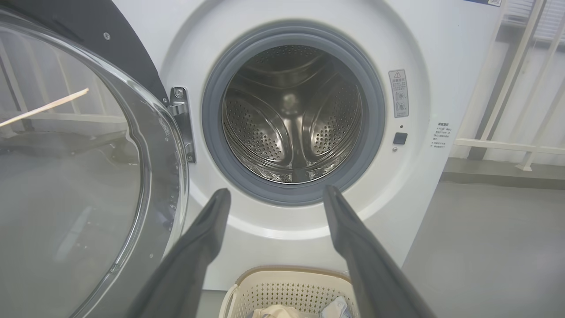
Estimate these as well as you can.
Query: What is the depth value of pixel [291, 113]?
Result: approximately 0.719 meters
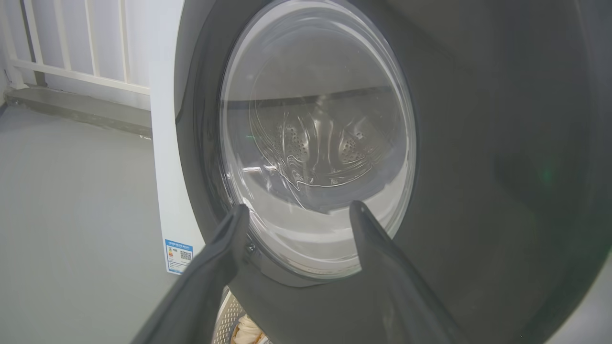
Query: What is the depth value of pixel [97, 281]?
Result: approximately 0.534 meters
